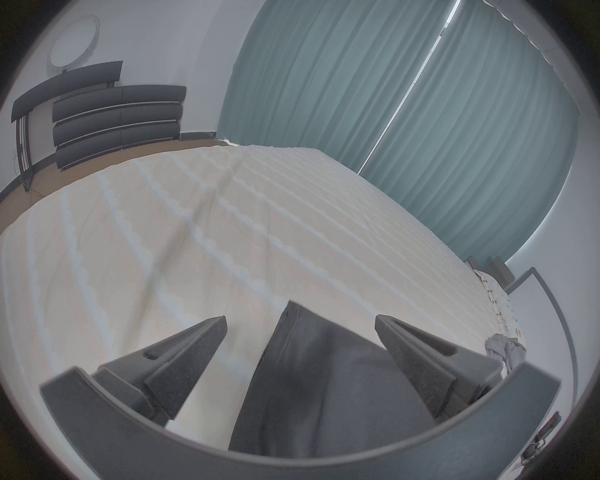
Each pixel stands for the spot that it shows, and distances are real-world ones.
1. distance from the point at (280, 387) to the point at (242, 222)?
0.208 metres
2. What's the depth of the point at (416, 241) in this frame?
0.542 metres
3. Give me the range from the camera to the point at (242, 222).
0.233 metres
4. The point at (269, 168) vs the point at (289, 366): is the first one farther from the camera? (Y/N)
Y
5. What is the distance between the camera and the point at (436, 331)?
0.237 metres
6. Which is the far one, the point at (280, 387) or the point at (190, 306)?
the point at (190, 306)
